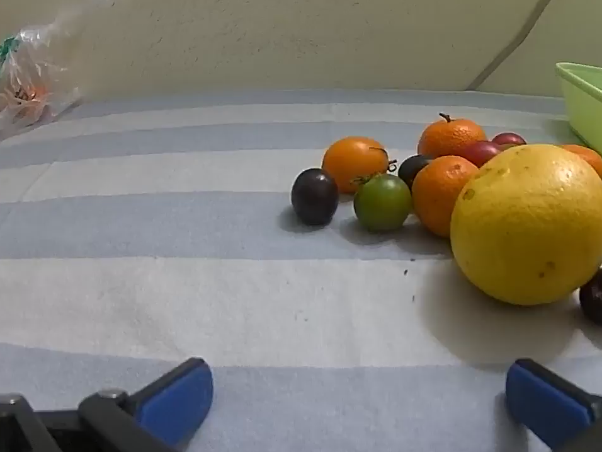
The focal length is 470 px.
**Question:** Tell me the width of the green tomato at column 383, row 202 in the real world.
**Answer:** 2.7 centimeters

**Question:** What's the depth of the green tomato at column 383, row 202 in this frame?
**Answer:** 22.0 centimeters

